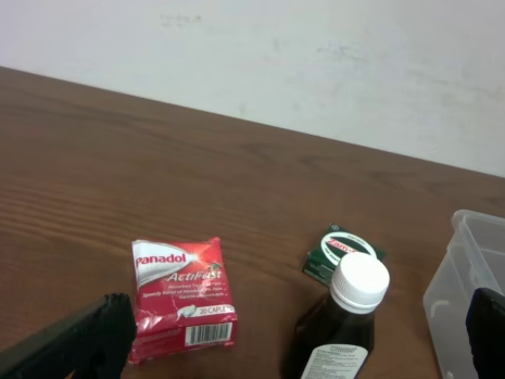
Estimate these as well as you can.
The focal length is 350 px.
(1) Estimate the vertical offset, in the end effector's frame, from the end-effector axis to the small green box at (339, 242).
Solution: down 13.3 centimeters
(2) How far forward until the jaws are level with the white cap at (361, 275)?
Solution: approx. 8.2 centimeters
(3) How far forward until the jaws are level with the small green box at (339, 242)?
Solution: approx. 21.7 centimeters
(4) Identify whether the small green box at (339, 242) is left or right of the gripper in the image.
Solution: right
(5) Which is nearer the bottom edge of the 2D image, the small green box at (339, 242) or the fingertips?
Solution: the fingertips
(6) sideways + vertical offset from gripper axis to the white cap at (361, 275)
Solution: right 3.8 centimeters and down 5.8 centimeters
